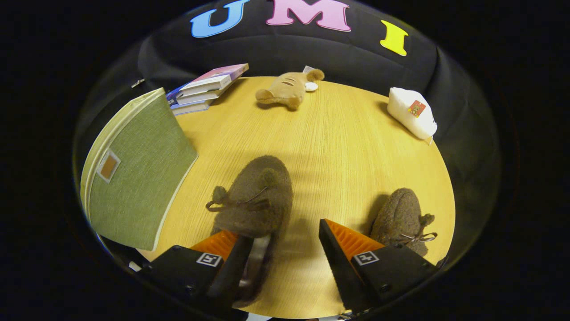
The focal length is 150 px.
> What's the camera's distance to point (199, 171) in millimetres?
239
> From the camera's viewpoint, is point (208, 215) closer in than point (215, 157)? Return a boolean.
True
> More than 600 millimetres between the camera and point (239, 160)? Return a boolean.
False
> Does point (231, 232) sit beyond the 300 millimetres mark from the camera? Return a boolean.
False
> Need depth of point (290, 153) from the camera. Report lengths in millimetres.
265
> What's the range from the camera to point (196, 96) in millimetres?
319
